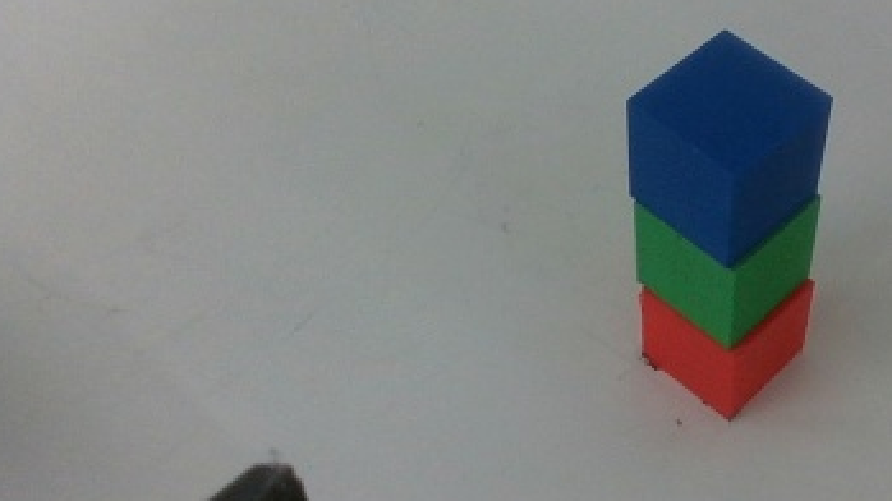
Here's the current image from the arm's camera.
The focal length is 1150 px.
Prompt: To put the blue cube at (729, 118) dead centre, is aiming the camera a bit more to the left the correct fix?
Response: no

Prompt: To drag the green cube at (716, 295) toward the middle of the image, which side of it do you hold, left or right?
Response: left

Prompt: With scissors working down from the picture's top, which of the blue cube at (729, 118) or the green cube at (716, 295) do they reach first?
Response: the blue cube

